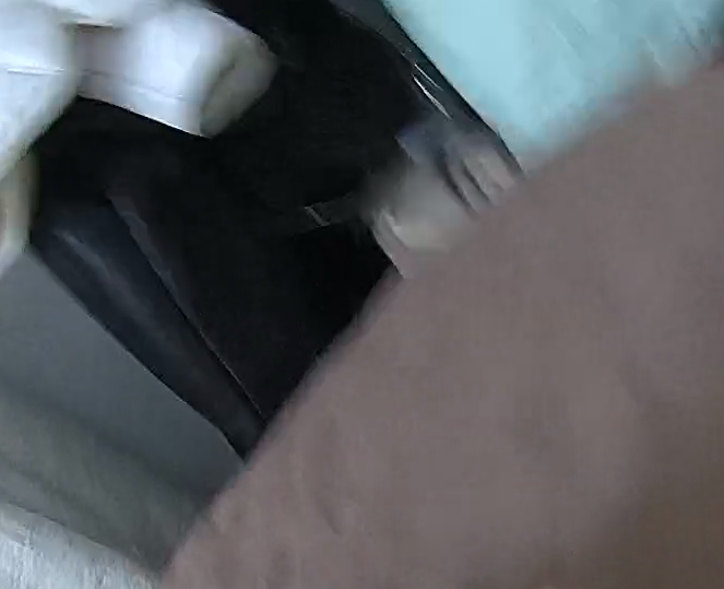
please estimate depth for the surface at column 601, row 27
67.5cm
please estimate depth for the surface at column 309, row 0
70.3cm
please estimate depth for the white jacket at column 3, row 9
51.9cm
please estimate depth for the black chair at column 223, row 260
70.3cm
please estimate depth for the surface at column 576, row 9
66.8cm
